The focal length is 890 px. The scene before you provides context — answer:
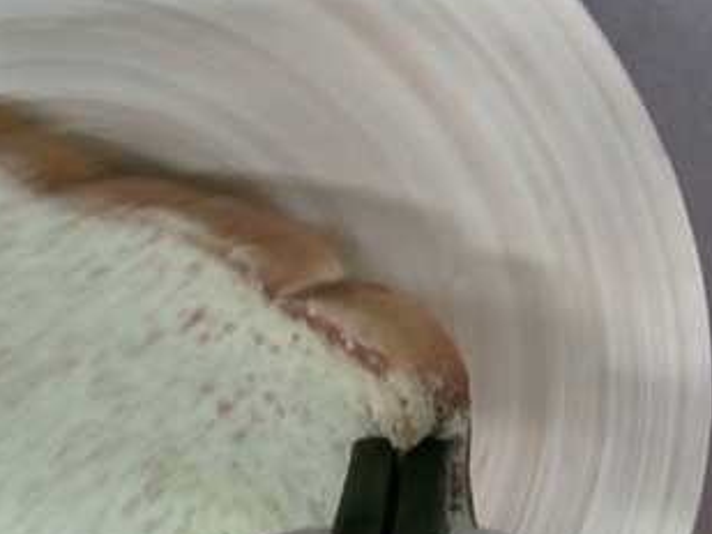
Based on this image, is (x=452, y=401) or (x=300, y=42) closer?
(x=452, y=401)

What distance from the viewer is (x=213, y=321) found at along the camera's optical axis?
0.175 m

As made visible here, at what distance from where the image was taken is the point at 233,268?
6.71 inches

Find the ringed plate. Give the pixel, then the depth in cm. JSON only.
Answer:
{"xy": [296, 1], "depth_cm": 18.5}

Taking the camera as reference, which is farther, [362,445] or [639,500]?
[639,500]

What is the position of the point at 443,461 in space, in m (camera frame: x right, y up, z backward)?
(0.015, -0.033, -0.154)

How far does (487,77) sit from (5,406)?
12.3 centimetres

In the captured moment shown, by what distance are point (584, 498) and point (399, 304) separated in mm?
76

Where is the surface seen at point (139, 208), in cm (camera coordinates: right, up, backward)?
(-4.1, 1.2, -17.8)

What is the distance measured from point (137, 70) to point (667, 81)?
12.5 cm

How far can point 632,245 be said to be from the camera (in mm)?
186

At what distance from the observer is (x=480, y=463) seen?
21.6 centimetres

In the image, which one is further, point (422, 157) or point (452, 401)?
point (422, 157)

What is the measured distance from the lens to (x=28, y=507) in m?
0.207

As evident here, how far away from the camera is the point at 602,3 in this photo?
204 millimetres

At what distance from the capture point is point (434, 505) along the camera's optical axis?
0.460 ft

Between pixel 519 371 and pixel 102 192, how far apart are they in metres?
0.099

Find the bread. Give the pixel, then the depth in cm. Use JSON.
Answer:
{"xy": [88, 346], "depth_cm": 19.0}

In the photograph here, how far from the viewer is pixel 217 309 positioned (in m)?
0.174
